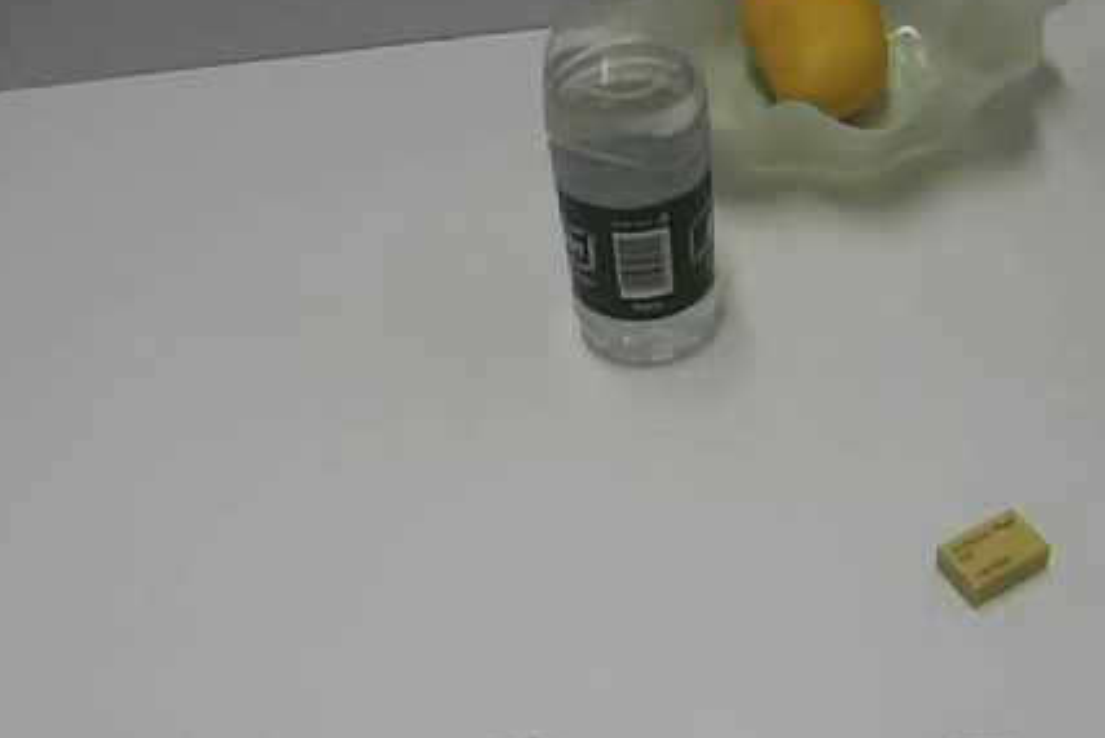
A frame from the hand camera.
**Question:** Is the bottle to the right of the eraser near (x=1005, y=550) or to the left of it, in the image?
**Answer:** left

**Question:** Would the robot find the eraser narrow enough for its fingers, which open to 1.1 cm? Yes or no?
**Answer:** no

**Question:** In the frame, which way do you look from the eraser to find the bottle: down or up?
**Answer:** up

